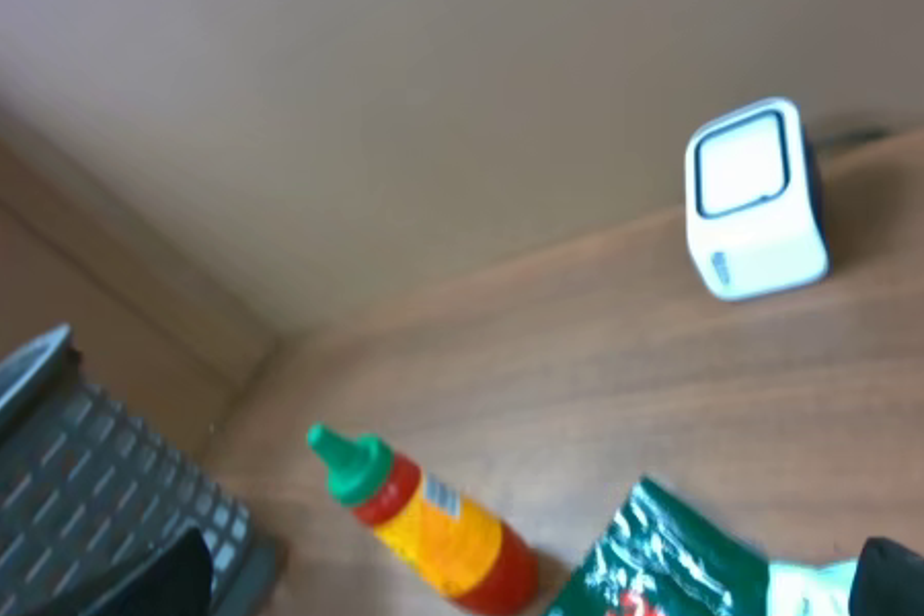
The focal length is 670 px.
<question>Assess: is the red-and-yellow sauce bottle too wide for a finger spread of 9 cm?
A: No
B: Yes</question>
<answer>A</answer>
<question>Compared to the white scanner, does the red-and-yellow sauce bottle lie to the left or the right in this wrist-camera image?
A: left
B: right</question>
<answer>A</answer>
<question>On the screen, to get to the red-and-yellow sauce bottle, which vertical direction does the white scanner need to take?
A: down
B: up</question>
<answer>A</answer>
